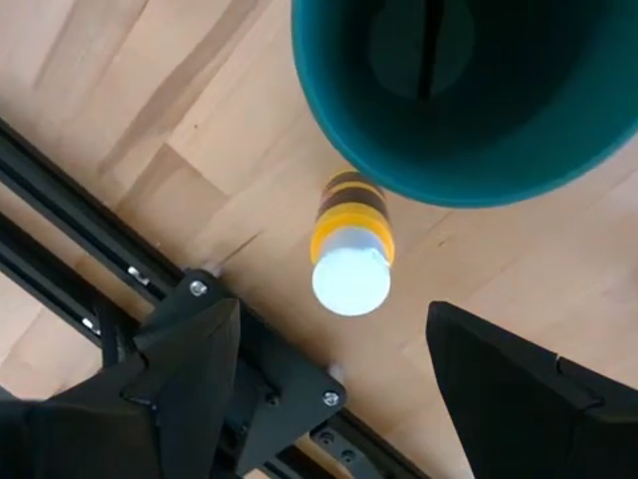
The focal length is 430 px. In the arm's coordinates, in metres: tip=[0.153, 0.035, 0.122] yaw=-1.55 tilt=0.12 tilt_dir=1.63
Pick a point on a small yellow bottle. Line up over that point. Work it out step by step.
Small yellow bottle: at (351, 248)
Where the gripper would land: (337, 259)
Error right in the picture: about 0.004 m
Error up in the picture: about 0.003 m
Picture right, in the arm's axes = (cos(yaw), sin(yaw)) = (cos(-1.55), sin(-1.55)) = (0.021, -1.000)
Picture up, in the arm's axes = (-sin(yaw), cos(yaw)) = (1.000, 0.021)
Move = error right * picture right + error up * picture up = 0.004 * (0.021, -1.000) + 0.003 * (1.000, 0.021) = (0.003, -0.004) m
New position = tip + move = (0.153, 0.035) + (0.003, -0.004) = (0.156, 0.031) m
Distance to move = sqrt(0.003^2 + (-0.004)^2) = 0.005 m
Lined up before the move (within 0.02 m)? 0.005 < 0.02, so yes
